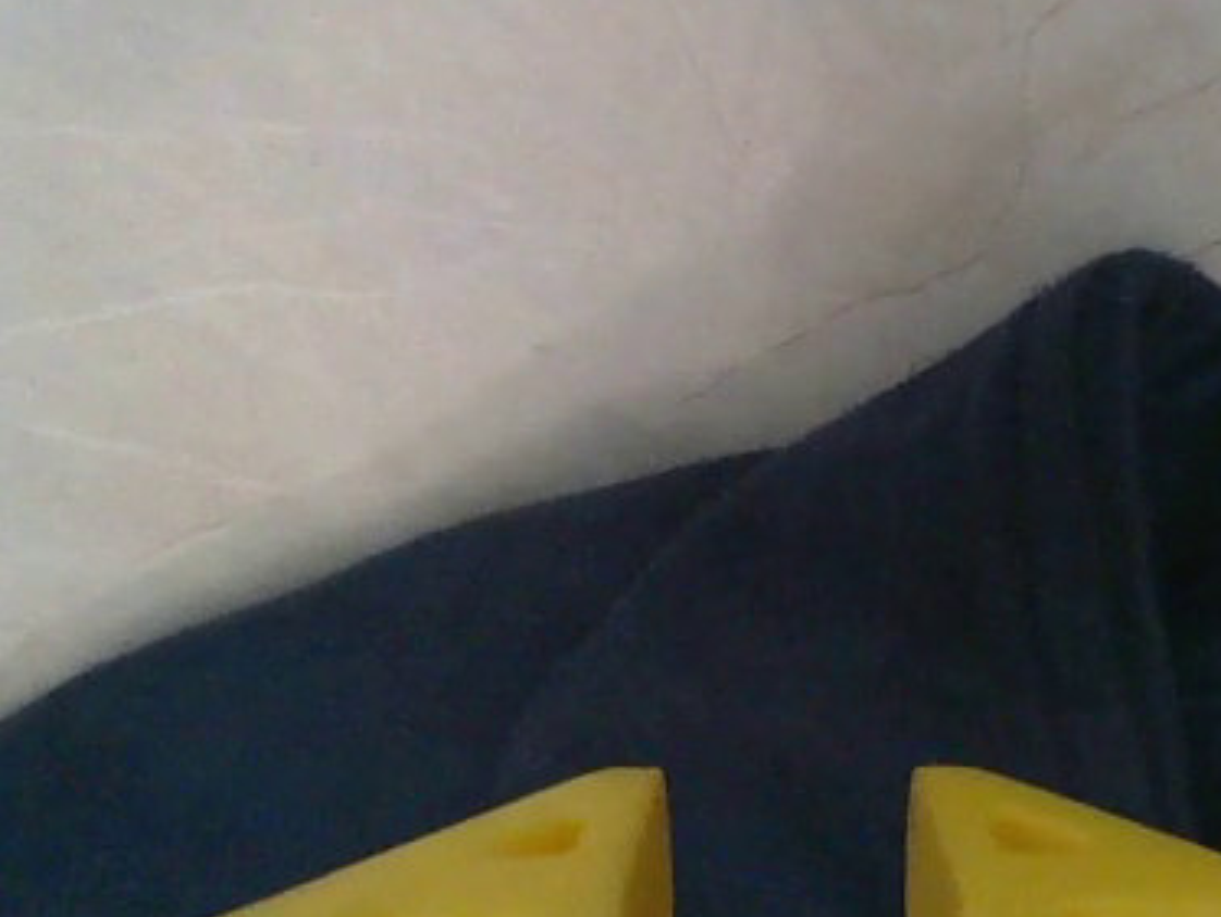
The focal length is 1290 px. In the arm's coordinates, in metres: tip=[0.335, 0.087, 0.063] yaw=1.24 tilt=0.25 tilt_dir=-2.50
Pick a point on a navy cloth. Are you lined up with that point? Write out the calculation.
Navy cloth: pixel (1105, 510)
Where the gripper would land: (866, 570)
Error right in the image ≈ 0.023 m
Error up in the image ≈ 0.010 m
Image right, in the arm's axes = (cos(yaw), sin(yaw)) = (cos(1.24), sin(1.24)) = (0.325, 0.946)
Image up, in the arm's axes = (-sin(yaw), cos(yaw)) = (-0.946, 0.325)
Move = error right × image right + error up × image up = 0.023 × (0.325, 0.946) + 0.010 × (-0.946, 0.325) = (-0.002, 0.025) m
Target = tip + move = (0.335, 0.087) + (-0.002, 0.025) = (0.333, 0.112) m
Length of the move = √((-0.002)² + 0.025²) = 0.025 m
Lined up (within 0.02 m)? 0.025 ≥ 0.02, so no
